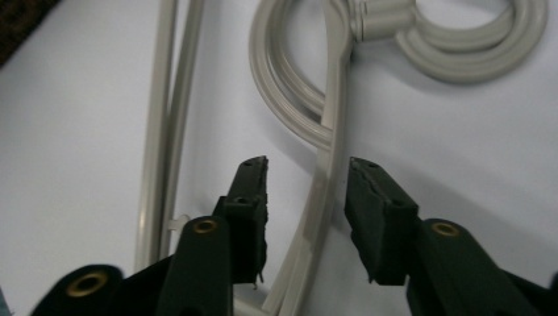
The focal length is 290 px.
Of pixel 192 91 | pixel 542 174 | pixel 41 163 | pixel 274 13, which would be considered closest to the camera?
pixel 542 174

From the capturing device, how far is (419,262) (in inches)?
2.55

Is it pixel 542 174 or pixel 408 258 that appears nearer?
pixel 408 258

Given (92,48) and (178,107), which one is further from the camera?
(92,48)

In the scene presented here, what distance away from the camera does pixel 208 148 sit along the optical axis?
0.571 feet

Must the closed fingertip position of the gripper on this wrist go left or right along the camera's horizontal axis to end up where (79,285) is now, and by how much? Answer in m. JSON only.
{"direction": "left", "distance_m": 0.047}

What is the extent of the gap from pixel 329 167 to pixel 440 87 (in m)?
0.066

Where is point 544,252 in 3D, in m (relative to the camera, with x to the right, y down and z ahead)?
(0.099, 0.035, 0.106)

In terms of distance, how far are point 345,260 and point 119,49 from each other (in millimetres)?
235

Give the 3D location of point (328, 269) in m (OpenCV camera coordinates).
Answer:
(0.023, 0.051, 0.131)

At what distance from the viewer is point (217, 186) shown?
0.164 meters

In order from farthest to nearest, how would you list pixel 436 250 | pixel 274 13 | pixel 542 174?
pixel 274 13 > pixel 542 174 > pixel 436 250

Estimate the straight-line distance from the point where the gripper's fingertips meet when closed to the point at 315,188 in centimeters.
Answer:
2.7

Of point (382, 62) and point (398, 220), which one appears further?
point (382, 62)

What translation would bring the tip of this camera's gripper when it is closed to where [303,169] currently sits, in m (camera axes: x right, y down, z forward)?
(0.004, -0.001, 0.037)

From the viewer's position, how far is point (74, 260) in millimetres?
186

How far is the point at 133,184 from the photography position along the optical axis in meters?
0.186

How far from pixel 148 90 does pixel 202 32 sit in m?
0.057

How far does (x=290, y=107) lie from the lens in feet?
0.498

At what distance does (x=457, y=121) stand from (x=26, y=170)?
0.302 m

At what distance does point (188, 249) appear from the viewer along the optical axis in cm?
6.1

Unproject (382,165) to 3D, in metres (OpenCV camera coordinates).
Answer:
(0.049, 0.003, 0.136)

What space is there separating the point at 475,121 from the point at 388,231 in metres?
0.090

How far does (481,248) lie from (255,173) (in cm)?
6.1

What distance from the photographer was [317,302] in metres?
0.129

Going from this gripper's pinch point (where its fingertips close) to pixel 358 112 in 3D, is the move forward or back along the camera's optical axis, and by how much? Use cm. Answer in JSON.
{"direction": "forward", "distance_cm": 3.5}

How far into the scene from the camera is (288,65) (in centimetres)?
16.4
